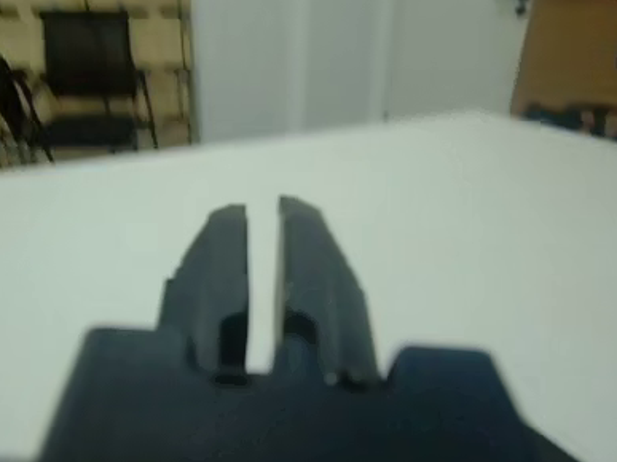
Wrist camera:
More than 240 millimeters between the camera and pixel 338,217?
(A) No
(B) Yes
B
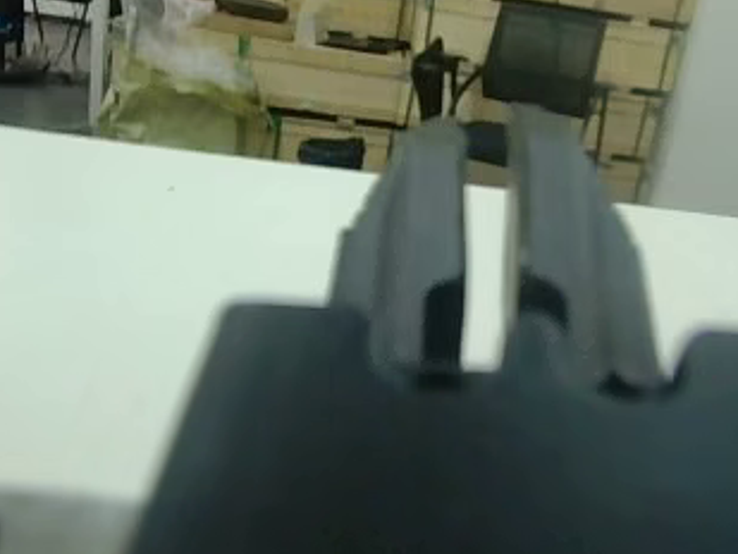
More than 5000 millimeters between the camera and pixel 643,101?
(A) No
(B) Yes
A
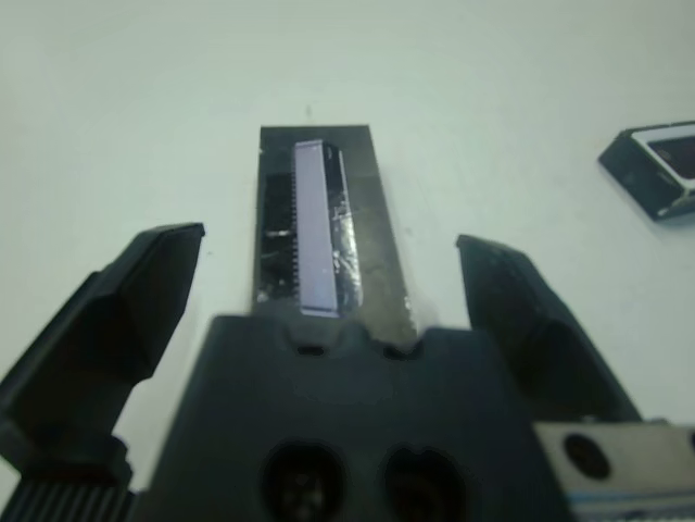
More than 80 millimeters between the camera and pixel 578,202?
(A) Yes
(B) No
A
